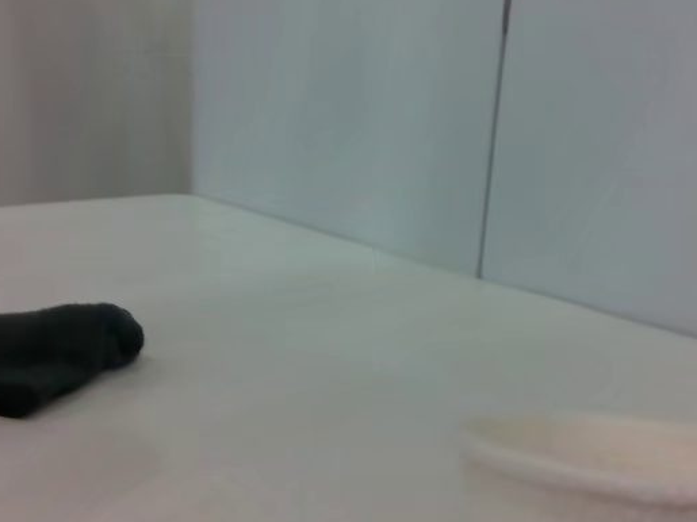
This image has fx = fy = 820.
What is the depth value of the surface at <251, 14>? Roughly is fine.
756 millimetres.
Where along the depth axis is the surface at <490, 76>, counting from the camera? Roughly is fine.
579 millimetres.
How far away from the viewer does the surface at <22, 157> sit? Roughly is fine.
1055 millimetres.
